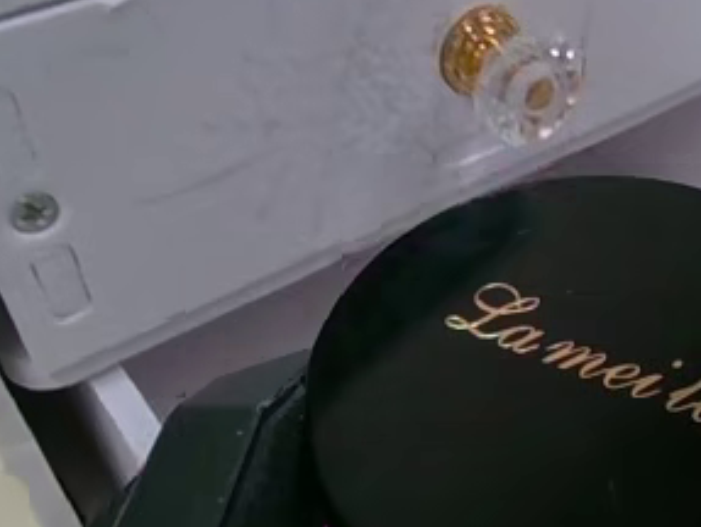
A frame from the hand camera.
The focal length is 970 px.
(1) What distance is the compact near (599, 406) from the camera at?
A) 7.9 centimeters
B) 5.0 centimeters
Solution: A) 7.9 centimeters
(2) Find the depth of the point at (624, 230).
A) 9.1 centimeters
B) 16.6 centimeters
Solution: A) 9.1 centimeters
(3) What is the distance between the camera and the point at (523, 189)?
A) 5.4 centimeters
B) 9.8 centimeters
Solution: B) 9.8 centimeters
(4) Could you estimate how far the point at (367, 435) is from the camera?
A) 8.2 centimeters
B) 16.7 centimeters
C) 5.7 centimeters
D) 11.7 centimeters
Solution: A) 8.2 centimeters
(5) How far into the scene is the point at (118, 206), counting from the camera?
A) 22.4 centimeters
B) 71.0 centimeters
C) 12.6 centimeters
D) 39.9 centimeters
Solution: C) 12.6 centimeters
